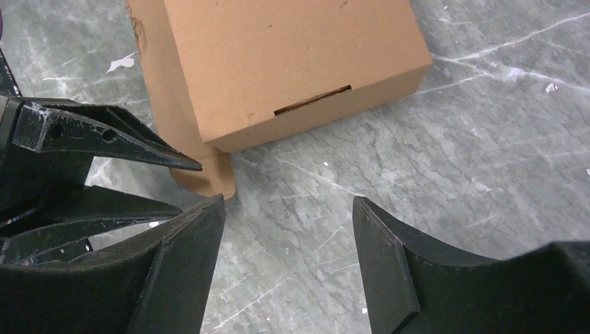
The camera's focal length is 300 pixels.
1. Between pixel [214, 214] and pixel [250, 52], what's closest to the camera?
Pixel [214, 214]
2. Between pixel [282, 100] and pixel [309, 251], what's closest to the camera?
Pixel [282, 100]
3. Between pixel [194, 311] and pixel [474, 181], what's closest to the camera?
Pixel [194, 311]
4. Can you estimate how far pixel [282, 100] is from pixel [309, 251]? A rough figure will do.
Roughly 0.14 meters
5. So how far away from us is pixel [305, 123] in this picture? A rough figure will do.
Roughly 0.26 meters
